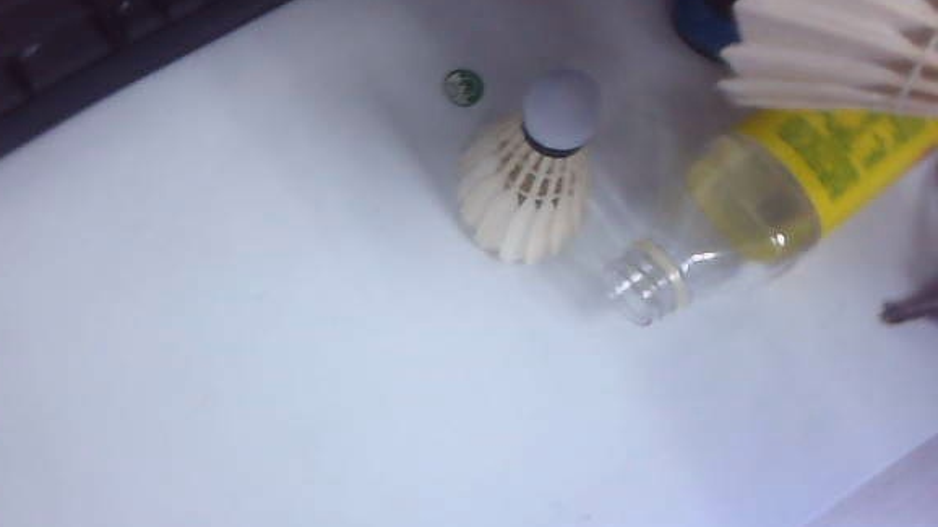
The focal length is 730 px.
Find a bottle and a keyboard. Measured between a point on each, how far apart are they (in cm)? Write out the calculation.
Bottle: at (781, 179), depth: about 27.4 cm
Keyboard: at (26, 23), depth: about 30.2 cm
Gap in the image plane: about 30.3 cm
Depth gap = 30.2 - 27.4 = 2.8 cm
Straight-line distance = sqrt(gap in the image plane^2 + depth gap^2) = sqrt(30.3^2 + 2.8^2) = 30.4 cm
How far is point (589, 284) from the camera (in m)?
0.321
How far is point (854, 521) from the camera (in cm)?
31.0
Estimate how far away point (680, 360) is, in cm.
31.6
